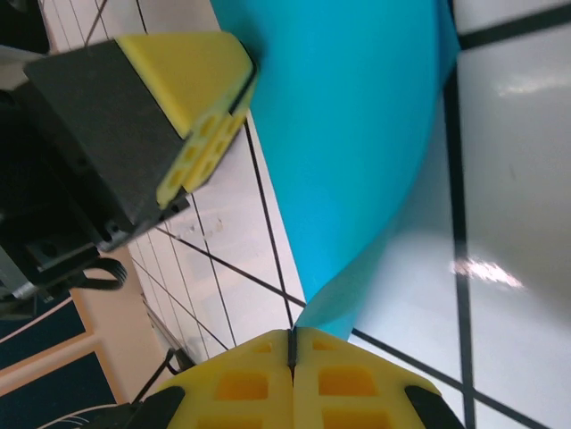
measured distance the surface at (451, 405) to the paper at (348, 134): 97 mm.
camera-nearest of the paper at (348, 134) and the surface at (434, 64): The surface at (434, 64).
the surface at (451, 405) distance from viewpoint: 118 mm.
closer one (the surface at (416, 331), the surface at (532, 180)): The surface at (532, 180).
the surface at (442, 253) depth (from camera): 101 mm.
the surface at (226, 308) camera depth: 282 mm.
depth at the surface at (514, 75): 72 mm.
range the surface at (416, 331) to the surface at (442, 253): 34 mm.
